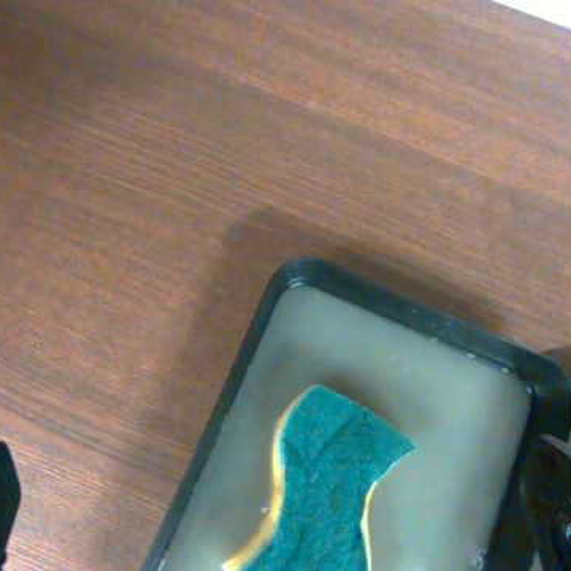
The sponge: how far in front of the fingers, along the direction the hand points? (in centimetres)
About 14.5 centimetres
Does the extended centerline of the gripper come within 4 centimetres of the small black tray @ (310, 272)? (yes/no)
No
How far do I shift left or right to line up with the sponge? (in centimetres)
Right: 3.6 centimetres
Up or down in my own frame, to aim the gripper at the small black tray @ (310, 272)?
Down
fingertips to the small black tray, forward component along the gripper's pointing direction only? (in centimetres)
About 22.8 centimetres
